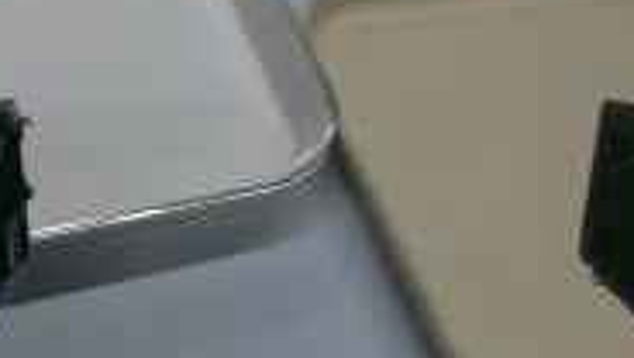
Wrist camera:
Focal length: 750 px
At what distance from the camera does the spot at (x=349, y=332) appear, in millimeters? Roughly is fine. Return JSON.
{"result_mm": 187}
Seen from the camera, which is farther off, the spot at (x=504, y=67) or the spot at (x=32, y=77)? Return JSON.
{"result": "spot at (x=504, y=67)"}
Along the viewing direction, how far away is the spot at (x=12, y=166), in millimeters? Roughly is fine. Return JSON.
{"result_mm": 87}
Figure out whether the spot at (x=459, y=98) or the spot at (x=615, y=335) is nearer the camera. Return JSON.
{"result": "spot at (x=615, y=335)"}
